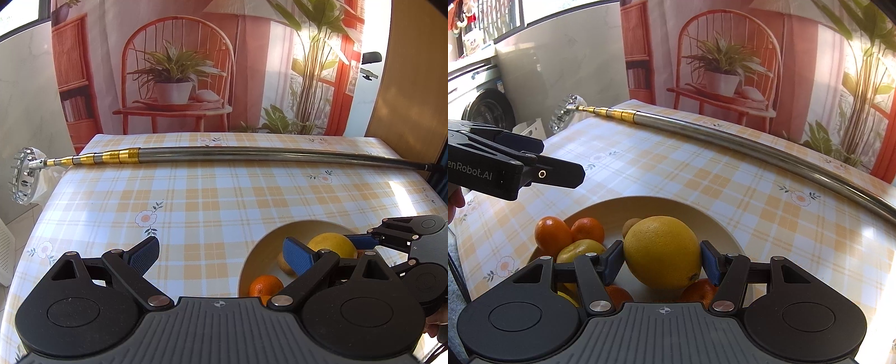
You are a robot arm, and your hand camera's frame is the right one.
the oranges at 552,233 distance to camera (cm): 16.1
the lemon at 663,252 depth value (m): 0.114
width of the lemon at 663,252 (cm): 4.6
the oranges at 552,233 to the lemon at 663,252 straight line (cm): 10.5
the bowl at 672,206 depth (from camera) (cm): 21.1
